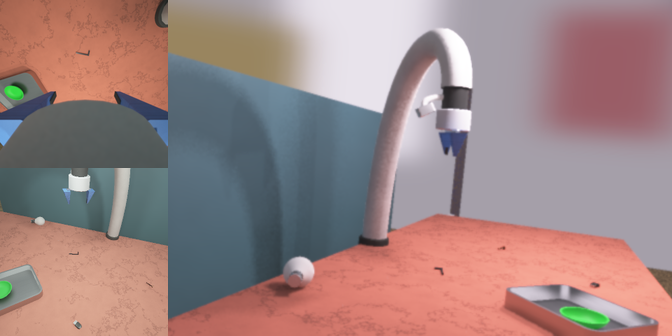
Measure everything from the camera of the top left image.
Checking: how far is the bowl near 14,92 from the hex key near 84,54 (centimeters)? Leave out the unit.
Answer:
40.3
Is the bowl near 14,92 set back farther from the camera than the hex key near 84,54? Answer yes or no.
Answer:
Yes
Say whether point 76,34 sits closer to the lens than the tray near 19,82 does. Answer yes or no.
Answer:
Yes
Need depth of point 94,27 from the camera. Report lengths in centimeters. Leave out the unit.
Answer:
31.5
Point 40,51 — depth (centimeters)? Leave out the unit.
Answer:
35.6
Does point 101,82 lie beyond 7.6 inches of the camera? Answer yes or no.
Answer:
Yes
